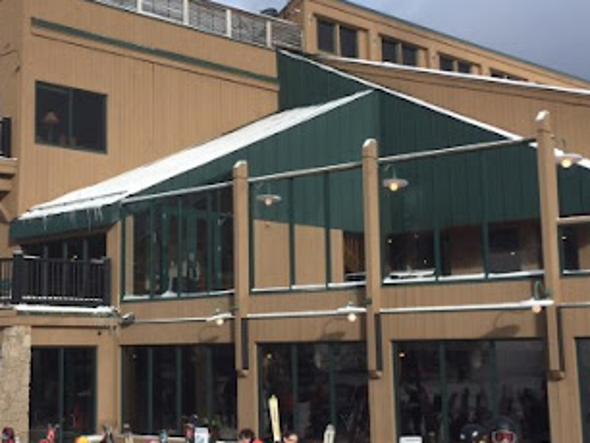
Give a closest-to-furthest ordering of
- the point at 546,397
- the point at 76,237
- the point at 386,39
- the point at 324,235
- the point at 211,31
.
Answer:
1. the point at 546,397
2. the point at 324,235
3. the point at 76,237
4. the point at 211,31
5. the point at 386,39

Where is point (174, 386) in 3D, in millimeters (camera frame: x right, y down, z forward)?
(-2509, 3427, 20975)

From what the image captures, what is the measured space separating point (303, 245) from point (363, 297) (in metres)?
2.39

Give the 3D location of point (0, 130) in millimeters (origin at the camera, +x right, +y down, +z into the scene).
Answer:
(-7115, -2215, 23822)

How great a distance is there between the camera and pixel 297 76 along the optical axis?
28874mm

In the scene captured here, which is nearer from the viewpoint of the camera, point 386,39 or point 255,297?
point 255,297

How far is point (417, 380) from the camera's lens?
56.8ft

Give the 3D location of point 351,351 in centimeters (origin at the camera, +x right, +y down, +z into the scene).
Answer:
(99, 230, 1821)

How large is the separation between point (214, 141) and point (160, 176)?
484 centimetres

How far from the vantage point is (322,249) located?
19.7 m

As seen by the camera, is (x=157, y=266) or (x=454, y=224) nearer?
(x=454, y=224)

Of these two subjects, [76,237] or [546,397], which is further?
[76,237]

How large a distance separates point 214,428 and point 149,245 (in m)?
4.37

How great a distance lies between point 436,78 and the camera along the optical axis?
81.5 feet

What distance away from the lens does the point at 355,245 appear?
20.0 meters

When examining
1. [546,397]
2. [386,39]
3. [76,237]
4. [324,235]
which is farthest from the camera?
[386,39]

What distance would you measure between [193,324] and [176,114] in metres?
8.11

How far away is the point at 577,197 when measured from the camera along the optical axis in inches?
795

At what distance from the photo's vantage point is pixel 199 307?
20.7m

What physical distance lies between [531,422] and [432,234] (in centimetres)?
360

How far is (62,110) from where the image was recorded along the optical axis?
80.0ft

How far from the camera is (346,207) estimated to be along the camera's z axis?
2027 centimetres

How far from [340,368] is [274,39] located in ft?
45.8
